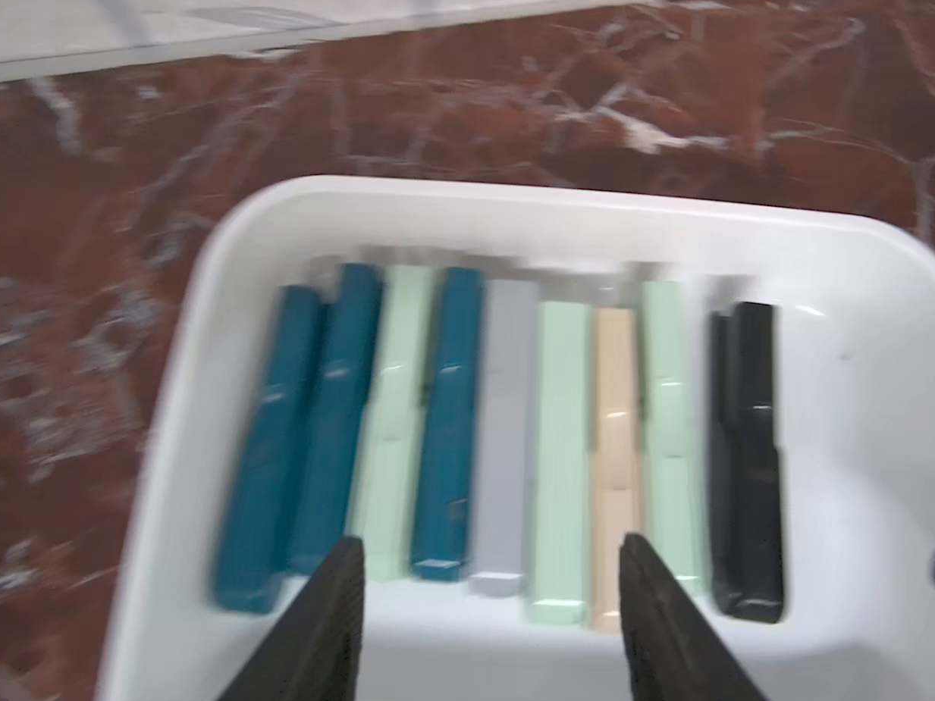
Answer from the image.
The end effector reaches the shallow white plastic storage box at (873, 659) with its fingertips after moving nineteen centimetres to the right, nineteen centimetres down and eight centimetres forward.
